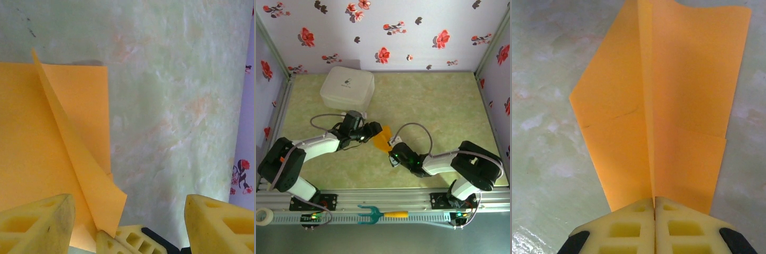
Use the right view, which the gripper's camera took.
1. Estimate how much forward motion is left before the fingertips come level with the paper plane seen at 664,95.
0.053 metres
